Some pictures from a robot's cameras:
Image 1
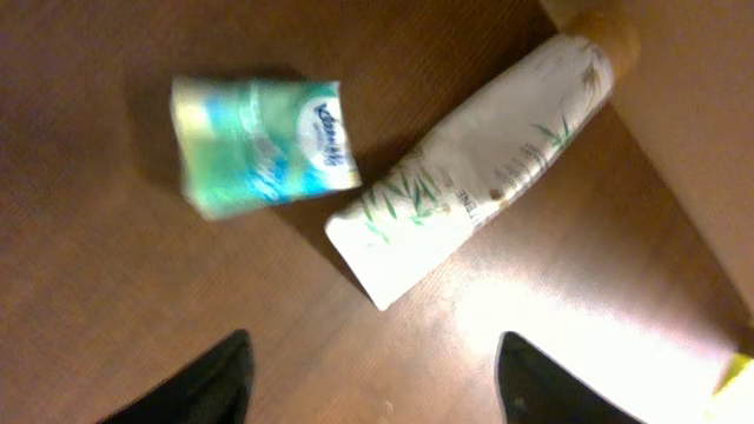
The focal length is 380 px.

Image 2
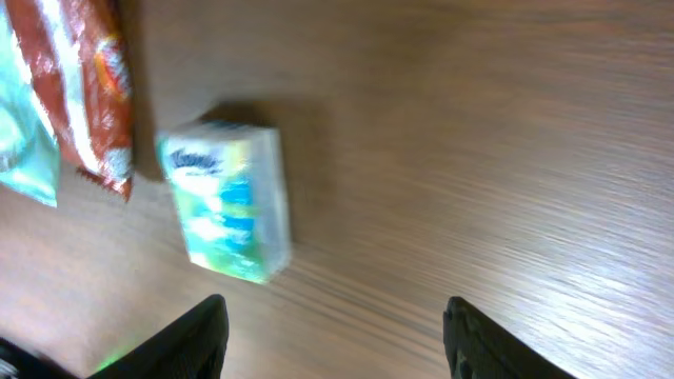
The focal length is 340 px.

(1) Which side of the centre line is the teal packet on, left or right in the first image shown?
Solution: left
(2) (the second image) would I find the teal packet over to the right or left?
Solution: left
